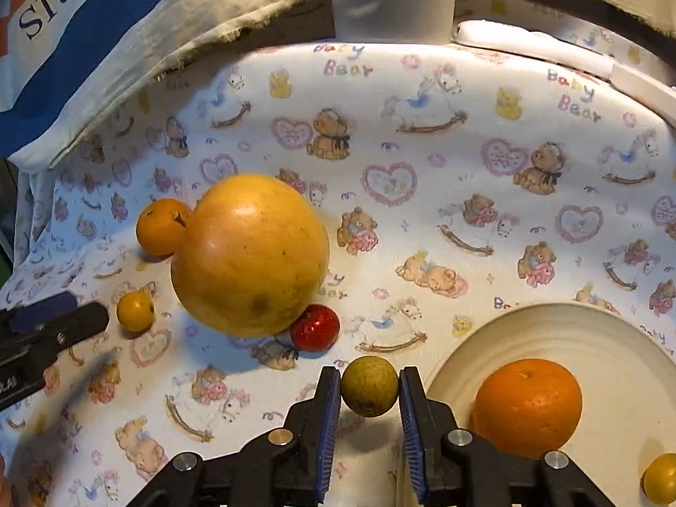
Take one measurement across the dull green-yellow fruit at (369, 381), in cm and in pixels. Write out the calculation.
True size ≈ 2.4 cm
Edges: (369, 355), (369, 417)
Size in pixels = 417 - 355 = 62 px
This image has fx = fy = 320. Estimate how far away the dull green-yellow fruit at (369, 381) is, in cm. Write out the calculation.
Depth = focal length · true size / size in pixels = 320 · 2.4 / 62 = 12.4 cm
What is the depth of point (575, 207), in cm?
17.3
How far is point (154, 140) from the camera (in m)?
0.202
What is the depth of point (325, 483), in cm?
7.0
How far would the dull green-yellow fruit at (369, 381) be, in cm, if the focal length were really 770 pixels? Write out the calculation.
Depth = focal length · true size / size in pixels = 770 · 2.4 / 62 = 29.8 cm
